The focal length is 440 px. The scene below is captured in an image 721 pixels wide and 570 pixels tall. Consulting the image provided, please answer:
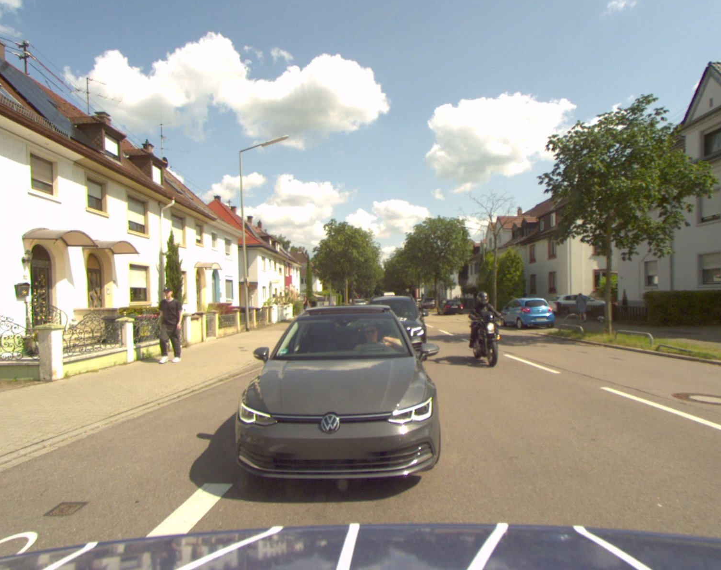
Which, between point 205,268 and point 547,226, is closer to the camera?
point 205,268

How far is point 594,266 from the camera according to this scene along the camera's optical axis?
35.9 m

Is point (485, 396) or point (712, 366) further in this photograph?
point (712, 366)

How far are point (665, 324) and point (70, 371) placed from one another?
2169 cm

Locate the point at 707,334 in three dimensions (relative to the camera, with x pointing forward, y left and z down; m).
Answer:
(16.25, -12.77, 1.83)

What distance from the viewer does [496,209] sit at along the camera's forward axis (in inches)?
1022

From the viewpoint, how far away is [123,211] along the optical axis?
1735 centimetres

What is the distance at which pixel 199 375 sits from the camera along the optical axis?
9.35 m

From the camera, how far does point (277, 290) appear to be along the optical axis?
47415 mm

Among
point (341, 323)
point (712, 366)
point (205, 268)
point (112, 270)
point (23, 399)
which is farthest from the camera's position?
point (205, 268)

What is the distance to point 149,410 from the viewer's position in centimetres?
674

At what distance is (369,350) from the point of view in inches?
209

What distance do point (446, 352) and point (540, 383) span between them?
4838mm

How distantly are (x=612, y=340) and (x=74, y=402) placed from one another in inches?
581

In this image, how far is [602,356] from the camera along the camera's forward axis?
12.1 m

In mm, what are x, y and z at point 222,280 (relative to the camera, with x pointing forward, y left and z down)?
(28938, 9209, -296)

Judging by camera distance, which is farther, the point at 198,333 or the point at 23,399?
the point at 198,333

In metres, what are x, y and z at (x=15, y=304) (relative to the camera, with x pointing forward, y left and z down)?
(11.69, 9.36, 0.53)

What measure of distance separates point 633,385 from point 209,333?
13.0 m

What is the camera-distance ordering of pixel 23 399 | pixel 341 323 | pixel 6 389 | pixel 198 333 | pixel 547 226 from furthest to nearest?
1. pixel 547 226
2. pixel 198 333
3. pixel 6 389
4. pixel 23 399
5. pixel 341 323

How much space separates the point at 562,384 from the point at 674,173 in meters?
10.9

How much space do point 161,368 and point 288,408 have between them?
24.4 ft

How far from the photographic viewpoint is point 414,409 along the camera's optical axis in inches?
136
